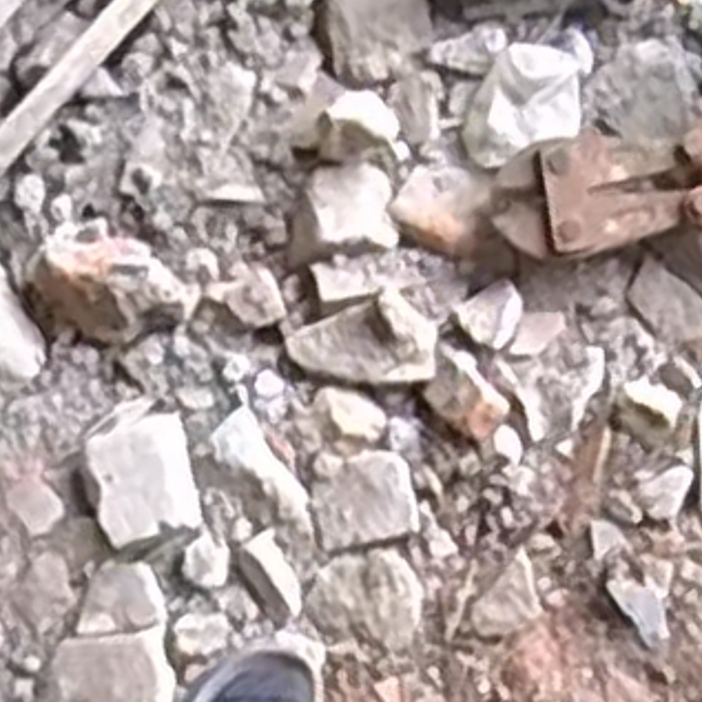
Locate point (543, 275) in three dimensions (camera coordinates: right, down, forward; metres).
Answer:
(0.168, -0.065, 1.219)

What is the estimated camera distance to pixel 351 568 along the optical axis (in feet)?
3.866

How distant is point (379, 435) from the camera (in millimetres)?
1203

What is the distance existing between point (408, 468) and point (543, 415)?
0.122 meters

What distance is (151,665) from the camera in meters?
1.162

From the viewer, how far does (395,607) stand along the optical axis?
1.157 m

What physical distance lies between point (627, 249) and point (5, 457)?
0.558m

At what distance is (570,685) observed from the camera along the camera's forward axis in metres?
1.156

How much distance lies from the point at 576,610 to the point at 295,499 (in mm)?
249

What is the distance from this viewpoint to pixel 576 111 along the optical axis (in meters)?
1.239

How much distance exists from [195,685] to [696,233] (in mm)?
552

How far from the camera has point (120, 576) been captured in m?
1.186

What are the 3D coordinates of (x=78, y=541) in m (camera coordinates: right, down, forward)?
(-0.220, 0.154, 1.198)

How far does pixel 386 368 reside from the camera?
3.954 ft

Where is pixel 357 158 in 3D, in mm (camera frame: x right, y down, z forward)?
(6, -172, 1259)

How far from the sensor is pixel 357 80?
1.274m

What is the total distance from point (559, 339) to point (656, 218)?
13.4 centimetres

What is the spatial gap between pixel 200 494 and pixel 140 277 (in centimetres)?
19.4
